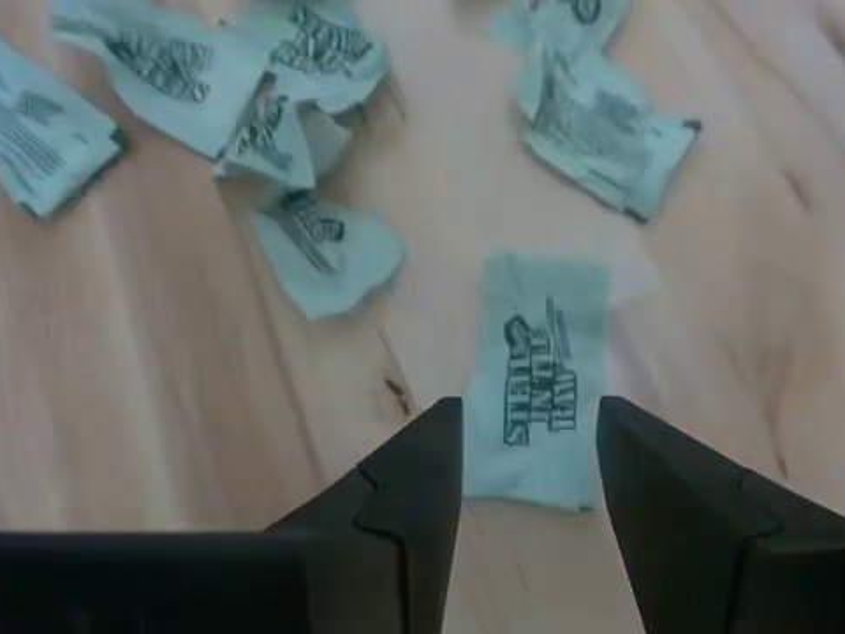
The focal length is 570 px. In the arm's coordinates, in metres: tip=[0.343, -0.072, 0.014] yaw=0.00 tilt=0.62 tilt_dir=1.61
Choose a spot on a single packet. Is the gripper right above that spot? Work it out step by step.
Single packet: pixel (539, 381)
Going straight down, the gripper lands at: (523, 428)
Offset right in the picture ~ 0.004 m
Offset up in the picture ~ 0.012 m
Picture right, in the arm's axes = (cos(yaw), sin(yaw)) = (cos(0.00), sin(0.00)) = (1.000, 0.000)
Picture up, in the arm's axes = (-sin(yaw), cos(yaw)) = (0.000, 1.000)
Move = offset right * picture right + offset up * picture up = 0.004 * (1.000, 0.000) + 0.012 * (0.000, 1.000) = (0.004, 0.012) m
Goal = tip + move = (0.343, -0.072) + (0.004, 0.012) = (0.347, -0.060) m
Distance to move = sqrt(0.004**2 + 0.012**2) = 0.013 m
Lined up (within 0.02 m)? 0.013 < 0.02, so yes
